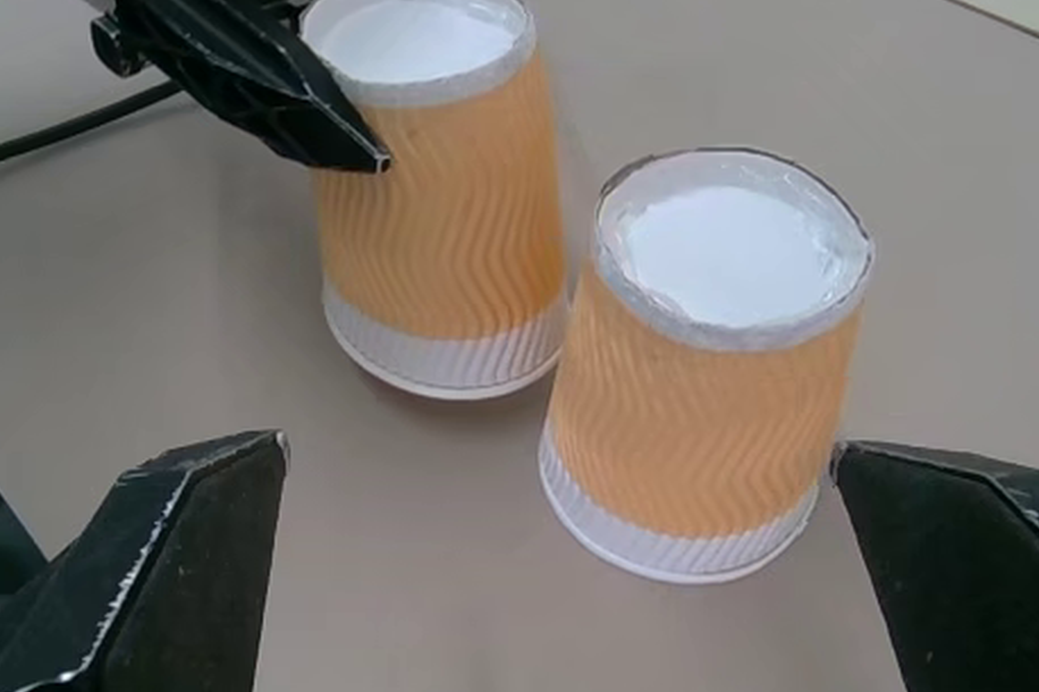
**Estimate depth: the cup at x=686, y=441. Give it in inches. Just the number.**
7.6

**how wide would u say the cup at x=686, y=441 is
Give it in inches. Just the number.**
2.4

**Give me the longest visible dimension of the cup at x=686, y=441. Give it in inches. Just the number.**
4.1

